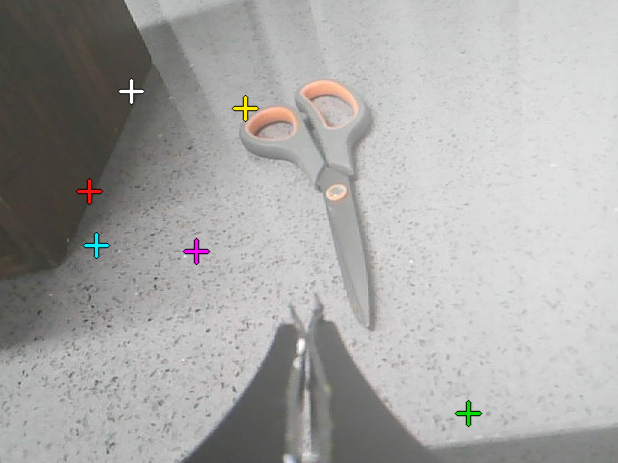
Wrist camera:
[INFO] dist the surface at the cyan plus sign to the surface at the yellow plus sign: 6 inches
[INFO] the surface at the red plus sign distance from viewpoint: 13 inches
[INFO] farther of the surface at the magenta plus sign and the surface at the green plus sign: The surface at the magenta plus sign
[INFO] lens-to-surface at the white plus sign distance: 17 inches
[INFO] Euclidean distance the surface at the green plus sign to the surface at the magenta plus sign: 6 inches
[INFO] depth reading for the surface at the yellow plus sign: 15 inches
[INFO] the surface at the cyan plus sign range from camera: 12 inches
